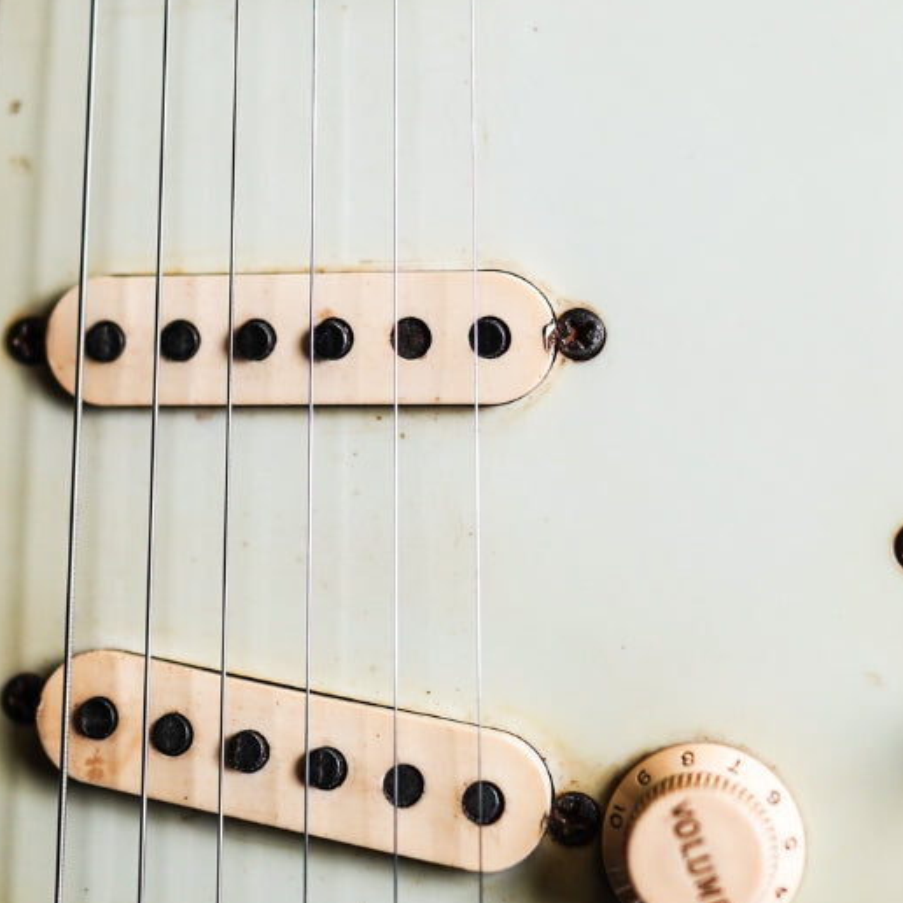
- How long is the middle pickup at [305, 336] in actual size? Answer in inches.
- 2.7 inches
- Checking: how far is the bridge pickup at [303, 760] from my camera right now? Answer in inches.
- 10.3 inches
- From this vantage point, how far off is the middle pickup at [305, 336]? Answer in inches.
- 10.6 inches
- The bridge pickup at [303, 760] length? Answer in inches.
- 2.7 inches
